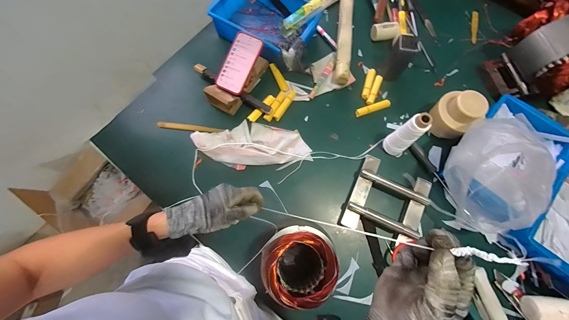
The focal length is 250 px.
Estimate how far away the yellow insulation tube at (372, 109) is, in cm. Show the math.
Edge pixels: (355, 114), (390, 102)
True span across the view ≈ 10.8 cm
Apparent span = √((390 - 355)² + (114 - 102)²) = 37 px
Distance from the camera = focal length × true span / apparent span = 250 × 10.8 / 37 = 73.0 cm
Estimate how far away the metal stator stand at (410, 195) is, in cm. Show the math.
Edge pixels: (346, 203), (420, 234)
True span across the view ≈ 20.3 cm
Apparent span = √((420 - 346)² + (234 - 203)²) = 80 px
Distance from the camera = focal length × true span / apparent span = 250 × 20.3 / 80 = 63.4 cm
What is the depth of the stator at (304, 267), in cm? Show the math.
Edge pixels: (298, 225), (298, 309)
True span across the view ≈ 18.3 cm
Apparent span = 309 - 225 = 84 px
Distance from the camera = focal length × true span / apparent span = 250 × 18.3 / 84 = 54.5 cm
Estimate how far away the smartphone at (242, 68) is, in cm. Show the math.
Edge pixels: (252, 35), (226, 91)
True span across the view ≈ 16.9 cm
Apparent span = √((252 - 226)² + (91 - 35)²) = 62 px
Distance from the camera = focal length × true span / apparent span = 250 × 16.9 / 62 = 68.1 cm
